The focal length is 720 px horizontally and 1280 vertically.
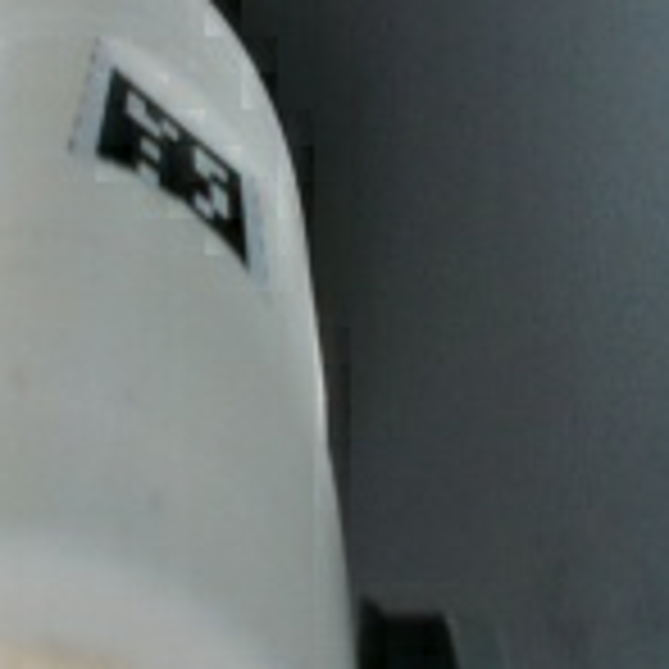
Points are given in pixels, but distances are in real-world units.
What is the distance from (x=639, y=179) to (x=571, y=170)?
14 mm

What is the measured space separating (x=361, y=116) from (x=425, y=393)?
3.7cm

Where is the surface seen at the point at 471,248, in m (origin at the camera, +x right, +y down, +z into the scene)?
(0.028, -0.010, 0.152)

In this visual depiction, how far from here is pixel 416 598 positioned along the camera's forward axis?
0.553ft

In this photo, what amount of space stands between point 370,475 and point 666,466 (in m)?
0.065

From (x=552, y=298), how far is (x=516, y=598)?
1.62 inches

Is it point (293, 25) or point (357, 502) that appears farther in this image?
point (357, 502)

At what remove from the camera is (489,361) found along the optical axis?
0.518 ft

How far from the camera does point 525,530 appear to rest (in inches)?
6.55

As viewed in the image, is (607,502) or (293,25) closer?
(293,25)

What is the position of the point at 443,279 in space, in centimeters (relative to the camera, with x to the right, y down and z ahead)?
(2.3, -0.7, 15.4)

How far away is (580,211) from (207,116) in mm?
79

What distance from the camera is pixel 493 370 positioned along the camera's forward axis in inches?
6.23

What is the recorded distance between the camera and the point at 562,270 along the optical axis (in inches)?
6.08

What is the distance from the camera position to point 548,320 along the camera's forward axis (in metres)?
0.156

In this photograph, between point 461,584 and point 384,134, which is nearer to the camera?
point 384,134

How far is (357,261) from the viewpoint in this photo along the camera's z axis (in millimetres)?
152

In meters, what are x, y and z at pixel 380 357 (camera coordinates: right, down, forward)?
(0.010, 0.003, 0.156)

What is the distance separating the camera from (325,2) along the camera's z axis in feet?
0.462

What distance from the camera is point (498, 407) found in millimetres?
160

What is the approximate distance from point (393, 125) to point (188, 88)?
0.145ft
